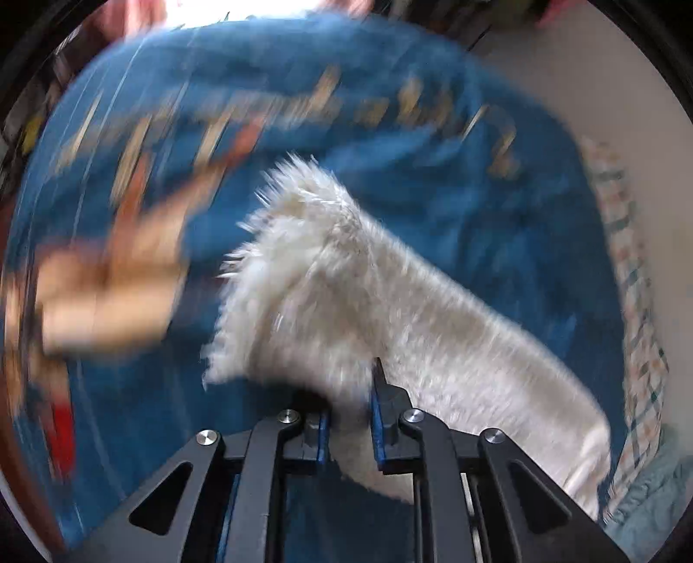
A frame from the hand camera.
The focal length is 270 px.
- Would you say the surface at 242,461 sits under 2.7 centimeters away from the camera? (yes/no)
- no
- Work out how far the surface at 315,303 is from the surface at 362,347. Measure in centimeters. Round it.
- ~3 centimeters
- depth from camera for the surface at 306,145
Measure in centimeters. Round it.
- ~15 centimeters
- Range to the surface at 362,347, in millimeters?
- ~109 millimeters
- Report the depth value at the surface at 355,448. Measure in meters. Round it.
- ~0.10 meters
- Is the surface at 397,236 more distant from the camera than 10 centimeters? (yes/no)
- yes
